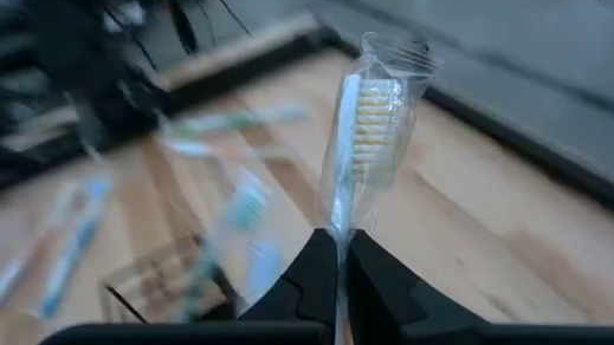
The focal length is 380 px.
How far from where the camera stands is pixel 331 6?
3.21 metres

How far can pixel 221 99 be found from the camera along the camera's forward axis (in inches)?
23.98

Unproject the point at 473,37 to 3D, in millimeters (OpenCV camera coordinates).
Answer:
(1082, -879, 2502)

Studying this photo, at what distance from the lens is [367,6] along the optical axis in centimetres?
310.4

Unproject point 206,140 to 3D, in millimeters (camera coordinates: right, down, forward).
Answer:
(-140, -45, 533)

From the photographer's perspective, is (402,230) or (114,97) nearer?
(402,230)

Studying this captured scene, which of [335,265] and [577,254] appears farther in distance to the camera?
[577,254]

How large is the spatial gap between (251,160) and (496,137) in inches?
11.52

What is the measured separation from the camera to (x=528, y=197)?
14.84 inches

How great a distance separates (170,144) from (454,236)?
388 mm

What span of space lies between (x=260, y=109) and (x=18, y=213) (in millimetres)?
348

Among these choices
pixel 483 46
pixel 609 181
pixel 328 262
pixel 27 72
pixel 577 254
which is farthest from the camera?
pixel 483 46

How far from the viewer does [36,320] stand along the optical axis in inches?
14.18

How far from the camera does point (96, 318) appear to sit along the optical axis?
13.86 inches

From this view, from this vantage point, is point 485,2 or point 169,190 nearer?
point 169,190

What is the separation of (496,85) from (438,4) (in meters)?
1.18

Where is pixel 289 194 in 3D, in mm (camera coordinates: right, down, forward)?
(-20, 25, 433)

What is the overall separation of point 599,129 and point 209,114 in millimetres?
1842

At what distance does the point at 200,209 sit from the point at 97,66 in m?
0.24

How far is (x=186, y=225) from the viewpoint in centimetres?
42.3

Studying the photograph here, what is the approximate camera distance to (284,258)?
0.37 metres

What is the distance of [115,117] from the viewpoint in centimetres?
54.6

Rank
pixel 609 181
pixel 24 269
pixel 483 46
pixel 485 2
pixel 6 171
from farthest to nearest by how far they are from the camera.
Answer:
pixel 485 2 > pixel 483 46 > pixel 6 171 > pixel 24 269 > pixel 609 181
